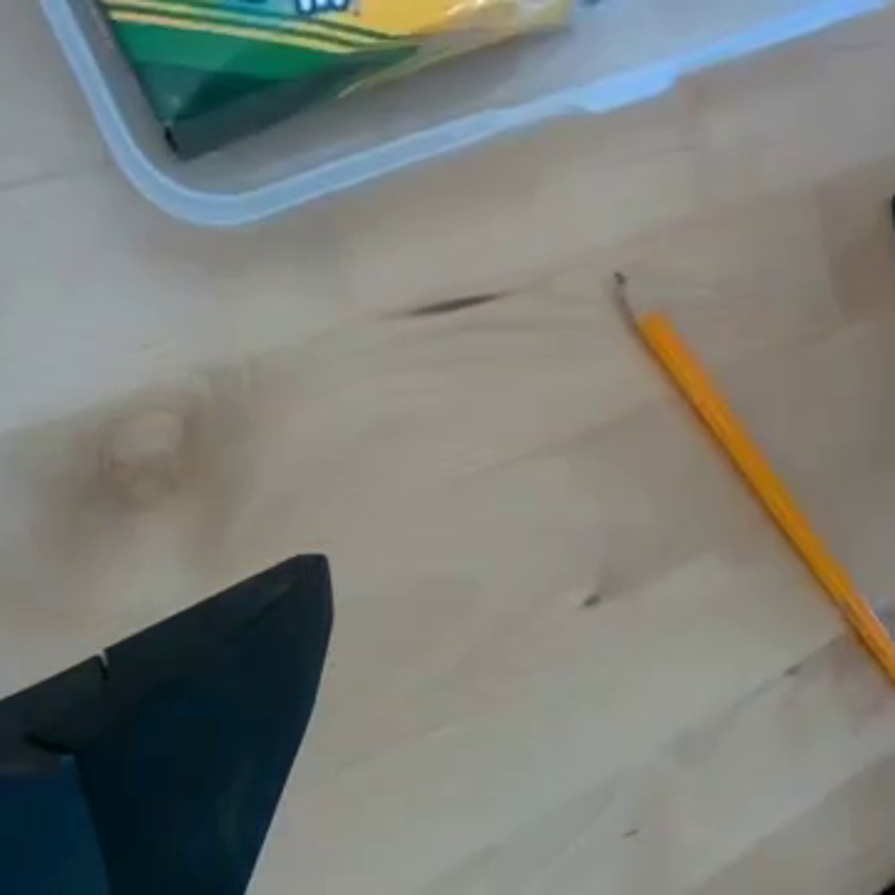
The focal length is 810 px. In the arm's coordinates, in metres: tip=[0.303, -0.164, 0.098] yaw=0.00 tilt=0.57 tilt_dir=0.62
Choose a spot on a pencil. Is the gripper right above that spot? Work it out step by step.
Pencil: pixel (652, 324)
Going straight down, the gripper lands at: (390, 521)
Error right in the image ~ 0.075 m
Error up in the image ~ 0.053 m
Image right, in the arm's axes = (cos(yaw), sin(yaw)) = (cos(0.00), sin(0.00)) = (1.000, 0.000)
Image up, in the arm's axes = (-sin(yaw), cos(yaw)) = (0.000, 1.000)
Move = error right * image right + error up * image up = 0.075 * (1.000, 0.000) + 0.053 * (0.000, 1.000) = (0.075, 0.053) m
Target = tip + move = (0.303, -0.164) + (0.075, 0.053) = (0.378, -0.111) m
Length of the move = sqrt(0.075**2 + 0.053**2) = 0.092 m
Lined up (within 0.02 m)? 0.092 >= 0.02, so no
